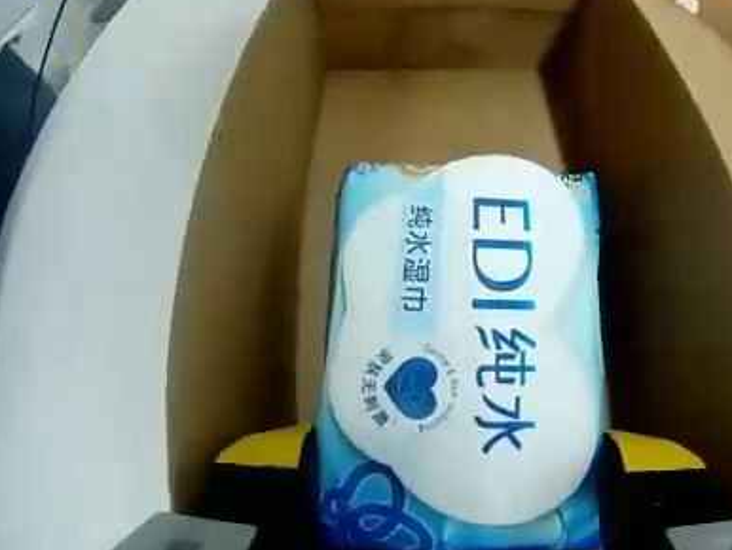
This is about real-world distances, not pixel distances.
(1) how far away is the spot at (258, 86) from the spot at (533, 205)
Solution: roughly 104 mm
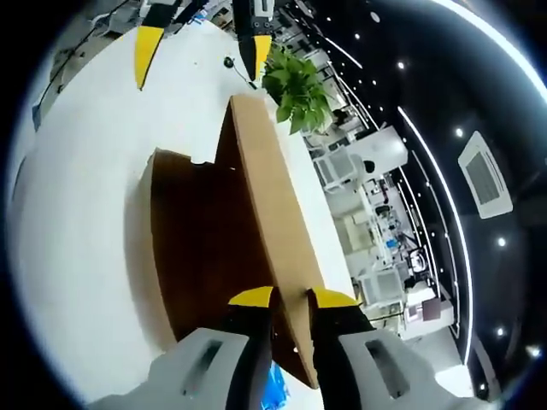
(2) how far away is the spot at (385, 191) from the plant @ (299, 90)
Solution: roughly 5126 mm
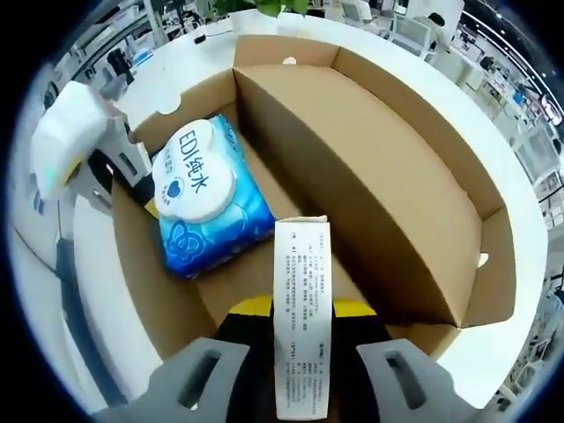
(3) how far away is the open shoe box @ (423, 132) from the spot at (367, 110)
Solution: roughly 76 mm
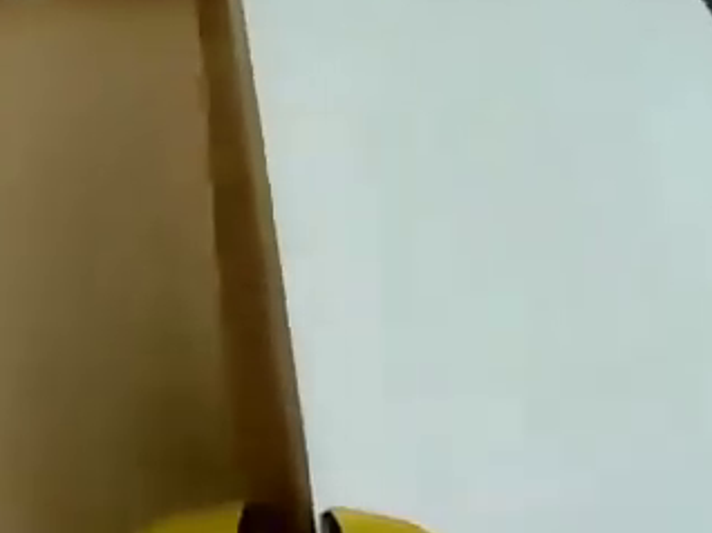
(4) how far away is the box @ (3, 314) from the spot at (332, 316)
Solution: roughly 130 mm
